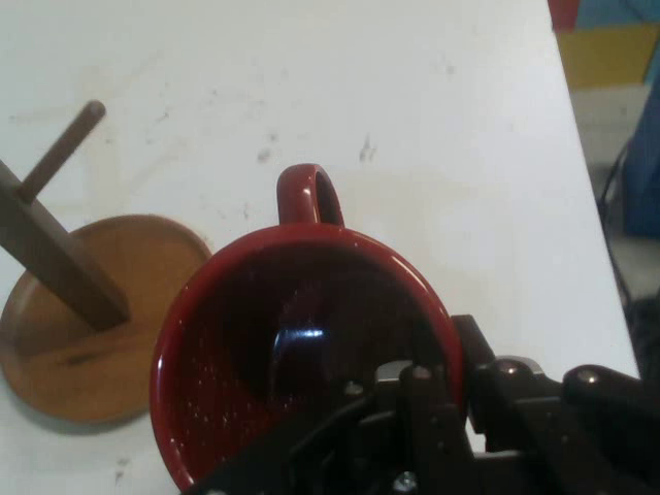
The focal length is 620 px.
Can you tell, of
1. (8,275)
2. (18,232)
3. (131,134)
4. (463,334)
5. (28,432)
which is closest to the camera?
(463,334)

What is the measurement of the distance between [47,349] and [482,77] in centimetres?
37.0

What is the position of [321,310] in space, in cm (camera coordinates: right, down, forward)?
(-0.4, 2.4, 23.1)

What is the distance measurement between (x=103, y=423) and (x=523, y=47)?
41.4 cm

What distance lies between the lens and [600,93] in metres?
1.251

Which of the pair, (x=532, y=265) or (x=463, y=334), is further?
(x=532, y=265)

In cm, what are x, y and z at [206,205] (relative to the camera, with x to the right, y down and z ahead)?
(-9.2, -3.0, 46.4)

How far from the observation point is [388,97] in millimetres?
494

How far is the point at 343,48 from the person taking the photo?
0.530 meters

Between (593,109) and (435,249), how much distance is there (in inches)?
38.01

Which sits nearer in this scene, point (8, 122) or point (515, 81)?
point (515, 81)

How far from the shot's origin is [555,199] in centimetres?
42.5

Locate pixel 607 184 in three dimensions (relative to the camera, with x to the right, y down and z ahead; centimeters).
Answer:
(50.1, -11.4, 114.0)

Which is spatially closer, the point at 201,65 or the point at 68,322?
the point at 68,322

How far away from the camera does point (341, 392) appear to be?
0.134m

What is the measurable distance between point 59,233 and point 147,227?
0.374 ft

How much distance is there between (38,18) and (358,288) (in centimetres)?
53.7

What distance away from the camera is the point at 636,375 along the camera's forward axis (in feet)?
1.176

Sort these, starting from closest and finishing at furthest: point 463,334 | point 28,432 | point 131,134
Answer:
point 463,334
point 28,432
point 131,134

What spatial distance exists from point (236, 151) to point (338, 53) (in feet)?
0.414

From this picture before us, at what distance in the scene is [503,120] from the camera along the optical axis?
1.530ft

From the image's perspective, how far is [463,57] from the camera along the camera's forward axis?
506 mm

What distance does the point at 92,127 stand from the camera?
0.943 ft
